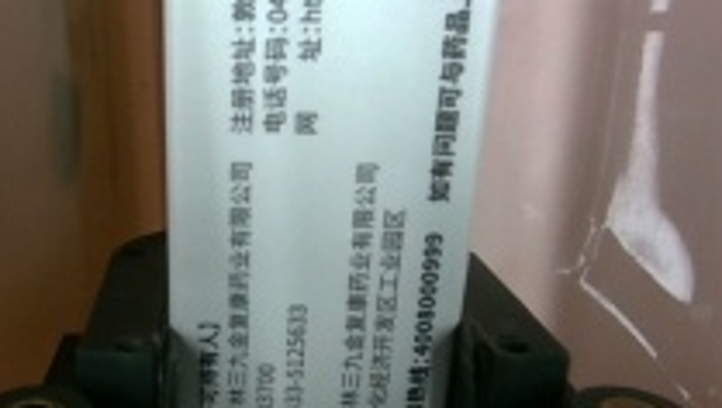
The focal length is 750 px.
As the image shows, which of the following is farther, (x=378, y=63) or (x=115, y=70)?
(x=115, y=70)

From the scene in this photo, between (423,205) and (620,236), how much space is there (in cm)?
11.8

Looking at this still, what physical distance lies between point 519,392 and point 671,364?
0.128 m

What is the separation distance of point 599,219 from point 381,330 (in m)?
0.113

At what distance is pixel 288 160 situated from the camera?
0.073 m

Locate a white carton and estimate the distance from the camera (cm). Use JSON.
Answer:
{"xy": [326, 178], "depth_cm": 7.4}

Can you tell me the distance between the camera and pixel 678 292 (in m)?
0.187

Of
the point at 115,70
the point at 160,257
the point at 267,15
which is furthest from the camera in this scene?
the point at 115,70

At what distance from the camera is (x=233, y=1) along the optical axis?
6.8 centimetres

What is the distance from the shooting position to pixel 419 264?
7.8cm

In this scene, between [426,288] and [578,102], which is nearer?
[426,288]

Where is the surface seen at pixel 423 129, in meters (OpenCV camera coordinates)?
(0.006, -0.007, 0.074)

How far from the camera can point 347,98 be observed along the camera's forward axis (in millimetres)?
72

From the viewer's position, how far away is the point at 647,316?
0.188 metres

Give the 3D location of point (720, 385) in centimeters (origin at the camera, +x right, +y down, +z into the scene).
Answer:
(8.4, 4.4, 19.4)

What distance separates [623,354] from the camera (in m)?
0.189

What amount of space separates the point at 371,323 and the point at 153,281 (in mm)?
27

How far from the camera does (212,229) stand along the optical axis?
0.074 metres
